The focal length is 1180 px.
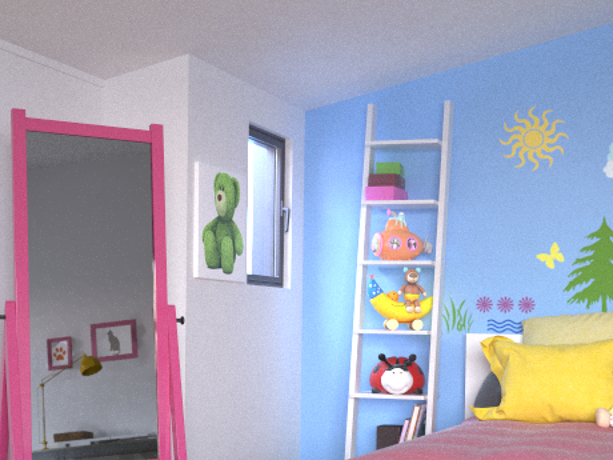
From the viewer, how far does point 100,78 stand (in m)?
4.67

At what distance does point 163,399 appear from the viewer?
384 cm

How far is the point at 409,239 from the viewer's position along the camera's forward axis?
5.25 meters

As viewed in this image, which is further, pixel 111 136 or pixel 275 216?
pixel 275 216

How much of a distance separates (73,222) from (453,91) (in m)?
2.23

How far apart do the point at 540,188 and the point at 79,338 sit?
2373mm

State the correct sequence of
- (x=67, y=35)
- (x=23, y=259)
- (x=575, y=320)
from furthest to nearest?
(x=575, y=320), (x=67, y=35), (x=23, y=259)

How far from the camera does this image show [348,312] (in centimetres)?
554

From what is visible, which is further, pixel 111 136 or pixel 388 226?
pixel 388 226

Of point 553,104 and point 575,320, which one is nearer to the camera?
point 575,320

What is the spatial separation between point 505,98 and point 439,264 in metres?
0.82

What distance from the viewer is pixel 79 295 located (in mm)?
3784

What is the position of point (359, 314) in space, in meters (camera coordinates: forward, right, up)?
(5.28, 0.24, -0.38)

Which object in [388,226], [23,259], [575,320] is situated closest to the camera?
[23,259]

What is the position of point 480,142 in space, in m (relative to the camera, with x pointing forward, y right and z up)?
(5.38, 0.79, 0.40)

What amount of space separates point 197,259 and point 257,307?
2.10ft

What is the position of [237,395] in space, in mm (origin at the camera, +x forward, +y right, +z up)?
(4921, -287, -690)

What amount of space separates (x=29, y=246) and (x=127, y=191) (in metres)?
0.37

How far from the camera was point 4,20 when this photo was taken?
3938 mm

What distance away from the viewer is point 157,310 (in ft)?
12.8

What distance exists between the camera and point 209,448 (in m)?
4.66

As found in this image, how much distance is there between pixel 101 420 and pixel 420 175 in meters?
2.25

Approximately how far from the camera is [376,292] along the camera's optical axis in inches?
204
